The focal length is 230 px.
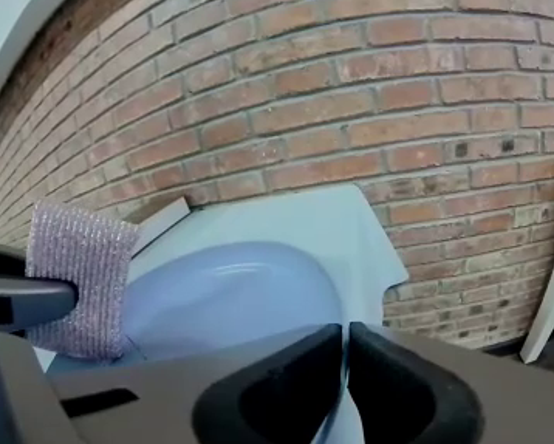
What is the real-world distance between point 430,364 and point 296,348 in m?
0.049

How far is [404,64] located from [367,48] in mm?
72

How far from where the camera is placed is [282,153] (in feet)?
1.491

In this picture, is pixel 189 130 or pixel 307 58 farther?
pixel 189 130

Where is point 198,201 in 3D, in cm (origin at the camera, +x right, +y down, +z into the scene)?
(-18.6, -4.6, 56.4)

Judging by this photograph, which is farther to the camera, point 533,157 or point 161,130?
point 161,130

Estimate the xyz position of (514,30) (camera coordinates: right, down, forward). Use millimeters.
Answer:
(412, -365, 200)

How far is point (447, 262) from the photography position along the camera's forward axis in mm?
448

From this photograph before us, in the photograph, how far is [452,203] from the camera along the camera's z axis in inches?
15.27

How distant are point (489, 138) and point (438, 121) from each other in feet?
0.386

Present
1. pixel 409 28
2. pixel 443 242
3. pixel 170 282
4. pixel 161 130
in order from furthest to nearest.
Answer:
pixel 161 130 > pixel 443 242 > pixel 409 28 > pixel 170 282

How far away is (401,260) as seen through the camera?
0.480 metres

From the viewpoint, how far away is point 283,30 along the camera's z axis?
35.0 cm

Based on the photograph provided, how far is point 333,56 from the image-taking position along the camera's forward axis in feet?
1.135

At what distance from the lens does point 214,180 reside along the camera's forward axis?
1.729 feet

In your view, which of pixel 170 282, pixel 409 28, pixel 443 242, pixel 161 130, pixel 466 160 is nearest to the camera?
pixel 170 282

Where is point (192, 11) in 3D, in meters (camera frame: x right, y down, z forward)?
(-0.199, -0.413, 0.379)

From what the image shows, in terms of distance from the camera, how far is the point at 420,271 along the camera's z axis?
47.9cm

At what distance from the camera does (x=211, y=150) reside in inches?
19.59

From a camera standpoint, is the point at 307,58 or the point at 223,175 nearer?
the point at 307,58

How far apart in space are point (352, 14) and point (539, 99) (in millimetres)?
414

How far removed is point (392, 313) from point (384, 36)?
2.133 ft

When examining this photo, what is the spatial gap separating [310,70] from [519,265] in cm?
69.0
